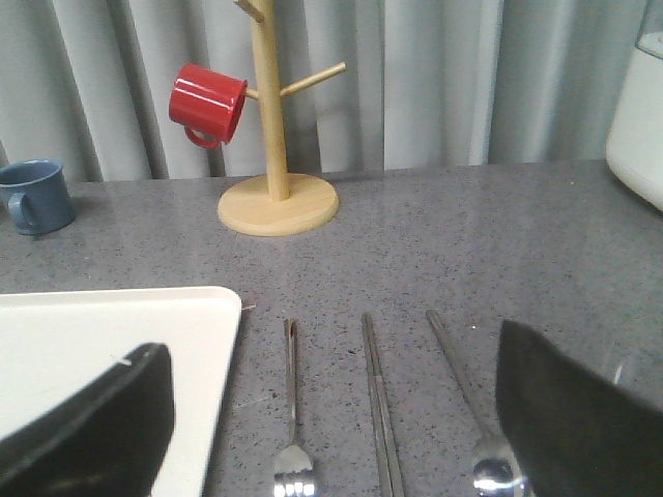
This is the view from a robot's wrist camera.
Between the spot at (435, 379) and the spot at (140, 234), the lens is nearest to the spot at (435, 379).
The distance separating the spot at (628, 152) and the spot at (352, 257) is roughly 33.9 centimetres.
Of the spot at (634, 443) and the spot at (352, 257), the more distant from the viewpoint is the spot at (352, 257).
